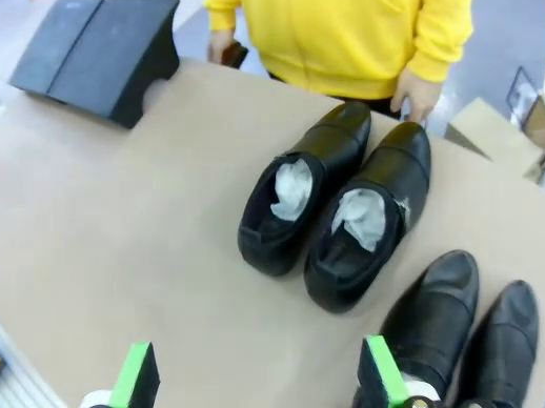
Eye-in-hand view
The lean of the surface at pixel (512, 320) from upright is 74 deg.
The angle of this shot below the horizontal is 61 deg.
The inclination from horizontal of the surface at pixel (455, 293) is 18 deg.
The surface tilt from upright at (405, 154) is 70 deg.
